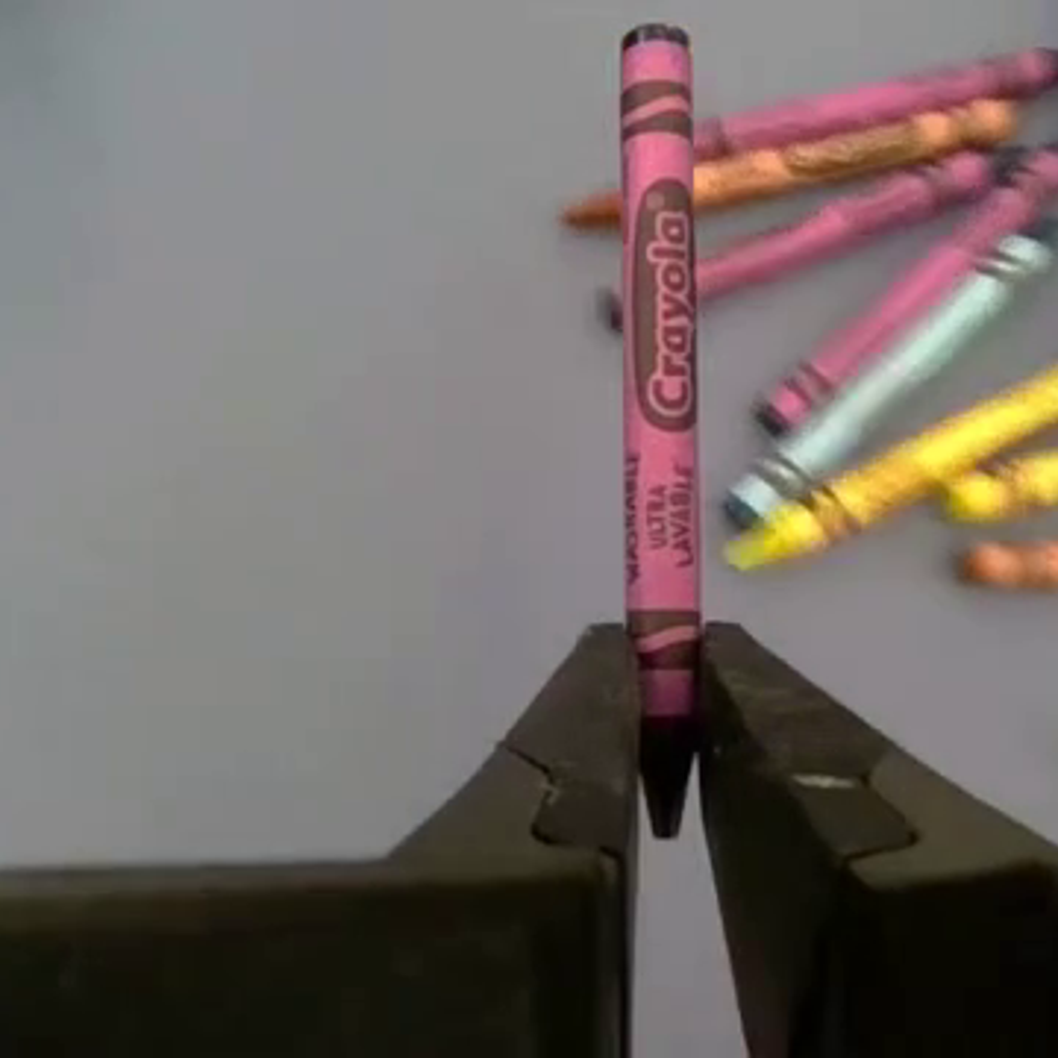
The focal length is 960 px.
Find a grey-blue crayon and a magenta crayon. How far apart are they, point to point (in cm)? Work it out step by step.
Grey-blue crayon: pixel (821, 445), depth ~ 18.1 cm
Magenta crayon: pixel (1041, 171), depth ~ 18.7 cm
Difference across the image ~ 7.1 cm
Depth difference = 18.7 - 18.1 = 0.6 cm
Distance = sqrt(difference across the image**2 + depth difference**2) = sqrt(7.1**2 + 0.6**2) = 7.1 cm
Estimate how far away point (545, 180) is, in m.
0.195
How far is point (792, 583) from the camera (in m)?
0.185
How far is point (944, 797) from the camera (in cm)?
6.7
